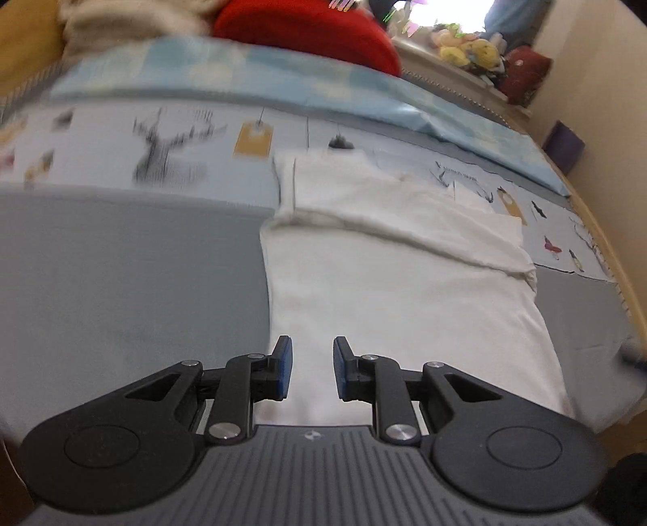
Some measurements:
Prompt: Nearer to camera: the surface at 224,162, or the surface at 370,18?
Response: The surface at 224,162

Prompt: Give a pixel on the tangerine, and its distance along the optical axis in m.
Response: No tangerine visible

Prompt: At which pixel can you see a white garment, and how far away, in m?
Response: 396,291, 0.368 metres

